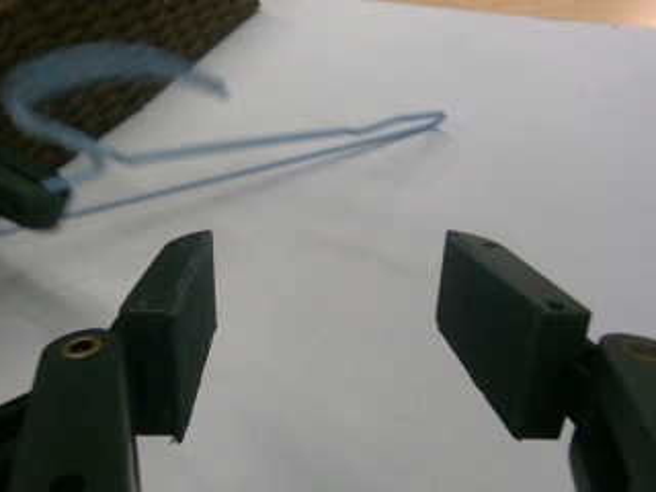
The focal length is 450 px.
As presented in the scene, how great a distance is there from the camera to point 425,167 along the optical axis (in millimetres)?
297

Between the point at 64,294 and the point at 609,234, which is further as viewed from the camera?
the point at 64,294

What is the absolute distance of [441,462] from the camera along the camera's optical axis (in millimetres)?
191

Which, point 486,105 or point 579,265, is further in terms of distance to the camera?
point 486,105

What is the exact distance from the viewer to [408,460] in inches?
7.60

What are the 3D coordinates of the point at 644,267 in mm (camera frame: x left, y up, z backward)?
(-155, -11, -234)

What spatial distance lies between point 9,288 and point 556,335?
0.326m

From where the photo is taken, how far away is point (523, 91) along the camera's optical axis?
0.329 m

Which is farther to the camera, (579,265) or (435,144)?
(435,144)

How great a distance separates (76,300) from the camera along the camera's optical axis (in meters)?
0.268

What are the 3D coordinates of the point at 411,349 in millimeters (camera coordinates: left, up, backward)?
(-40, -51, -223)

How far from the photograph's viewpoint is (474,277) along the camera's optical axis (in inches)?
3.63

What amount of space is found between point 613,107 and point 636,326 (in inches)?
6.40

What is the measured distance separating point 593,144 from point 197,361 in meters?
0.292

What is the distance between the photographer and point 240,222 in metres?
0.289

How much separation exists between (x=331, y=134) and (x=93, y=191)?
0.187 meters

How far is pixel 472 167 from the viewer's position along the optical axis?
0.956 feet
